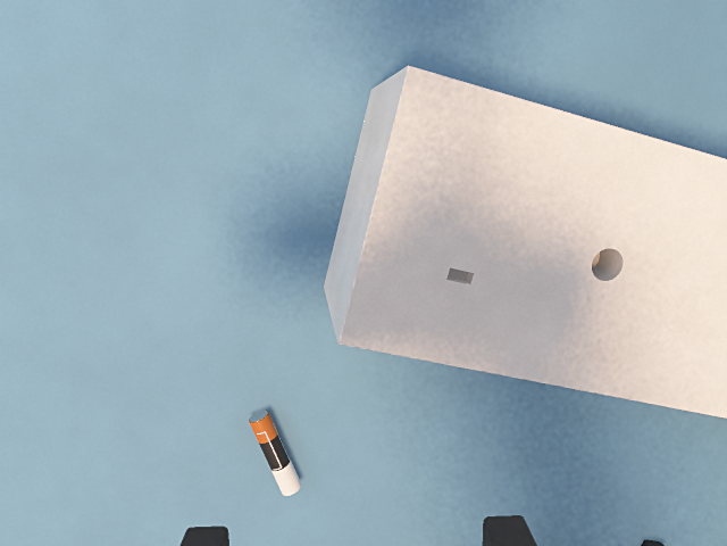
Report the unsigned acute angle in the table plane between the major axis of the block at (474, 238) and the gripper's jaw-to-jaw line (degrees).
15
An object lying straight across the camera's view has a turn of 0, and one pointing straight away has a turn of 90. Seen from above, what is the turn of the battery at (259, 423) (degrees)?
70
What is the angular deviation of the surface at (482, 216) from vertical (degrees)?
90
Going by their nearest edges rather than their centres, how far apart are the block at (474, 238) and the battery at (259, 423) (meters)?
0.07
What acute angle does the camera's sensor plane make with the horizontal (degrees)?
15
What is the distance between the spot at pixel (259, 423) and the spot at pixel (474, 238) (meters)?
0.14
